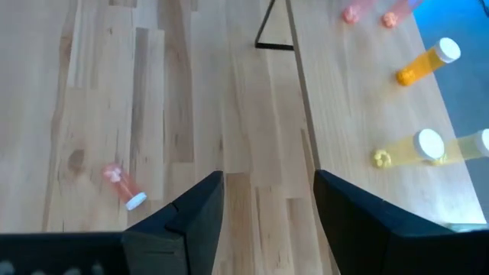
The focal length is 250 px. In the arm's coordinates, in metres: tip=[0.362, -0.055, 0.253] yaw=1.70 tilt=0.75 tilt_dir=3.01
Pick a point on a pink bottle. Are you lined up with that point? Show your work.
Pink bottle: pixel (124, 187)
Going straight down, the gripper lands at: (213, 214)
Offset right in the picture ≈ -0.120 m
Offset up in the picture ≈ 0.033 m
Picture right, in the arm's axes = (cos(yaw), sin(yaw)) = (cos(1.70), sin(1.70)) = (-0.129, 0.992)
Picture up, in the arm's axes = (-sin(yaw), cos(yaw)) = (-0.992, -0.129)
Move = offset right × picture right + offset up × picture up = -0.120 × (-0.129, 0.992) + 0.033 × (-0.992, -0.129) = (-0.017, -0.123) m
Target = tip + move = (0.362, -0.055) + (-0.017, -0.123) = (0.345, -0.178) m
Length of the move = √((-0.017)² + (-0.123)²) = 0.124 m
Lined up (within 0.02 m)? 0.124 ≥ 0.02, so no
